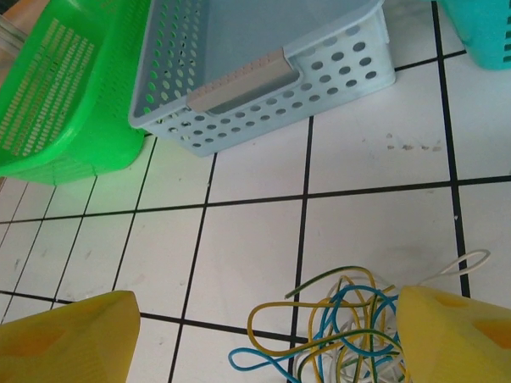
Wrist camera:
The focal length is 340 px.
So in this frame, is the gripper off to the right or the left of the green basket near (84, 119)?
Right.
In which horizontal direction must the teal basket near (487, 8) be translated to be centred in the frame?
Left.
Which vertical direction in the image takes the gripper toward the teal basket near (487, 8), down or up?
Up.
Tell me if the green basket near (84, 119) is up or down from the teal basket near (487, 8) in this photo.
Down.
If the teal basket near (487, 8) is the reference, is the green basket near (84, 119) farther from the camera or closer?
Farther.
